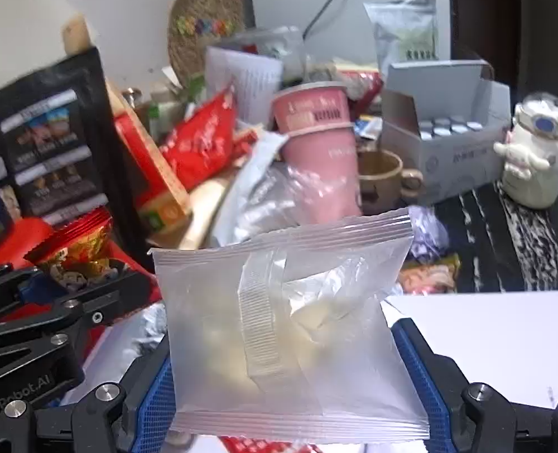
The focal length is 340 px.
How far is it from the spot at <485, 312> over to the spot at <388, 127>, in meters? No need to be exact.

Somewhere around 0.30 meters.

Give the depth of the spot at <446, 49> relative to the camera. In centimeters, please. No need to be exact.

Roughly 64 centimeters from the viewpoint.

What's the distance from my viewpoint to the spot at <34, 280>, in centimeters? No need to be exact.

Looks like 14 centimeters.

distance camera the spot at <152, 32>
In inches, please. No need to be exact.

It's about 23 inches away.

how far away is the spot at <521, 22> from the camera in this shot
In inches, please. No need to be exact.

Around 91 inches.

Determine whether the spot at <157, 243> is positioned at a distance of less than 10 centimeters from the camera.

no

